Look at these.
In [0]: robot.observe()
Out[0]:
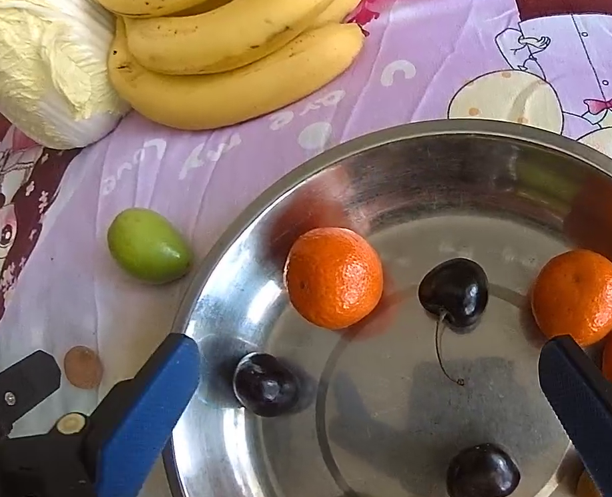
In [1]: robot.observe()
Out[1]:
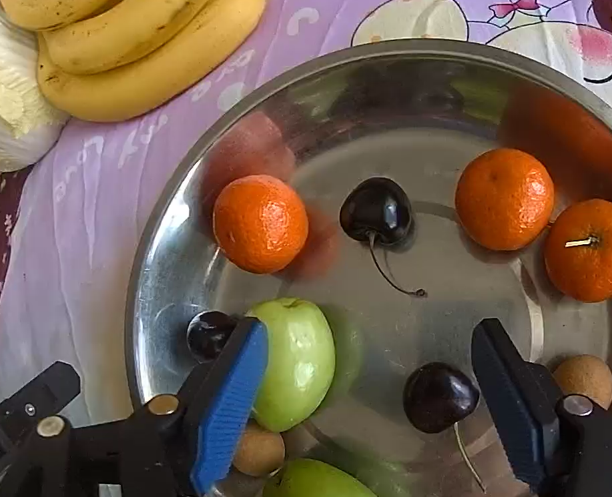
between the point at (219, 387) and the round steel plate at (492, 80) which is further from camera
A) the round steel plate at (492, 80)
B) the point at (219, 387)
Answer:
A
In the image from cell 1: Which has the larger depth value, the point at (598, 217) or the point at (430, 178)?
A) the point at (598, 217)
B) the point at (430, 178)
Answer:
B
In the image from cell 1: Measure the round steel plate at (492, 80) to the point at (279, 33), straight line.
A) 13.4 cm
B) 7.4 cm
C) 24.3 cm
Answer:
A
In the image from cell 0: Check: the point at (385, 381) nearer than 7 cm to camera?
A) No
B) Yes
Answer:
A
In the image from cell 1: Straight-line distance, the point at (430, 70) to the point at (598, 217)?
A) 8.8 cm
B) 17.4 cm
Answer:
A
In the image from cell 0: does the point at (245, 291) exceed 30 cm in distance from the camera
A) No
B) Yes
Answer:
A
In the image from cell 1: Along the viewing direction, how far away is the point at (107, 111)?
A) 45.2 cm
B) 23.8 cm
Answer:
B
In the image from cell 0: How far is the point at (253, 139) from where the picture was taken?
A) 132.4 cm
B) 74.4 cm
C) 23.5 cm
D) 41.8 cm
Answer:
C
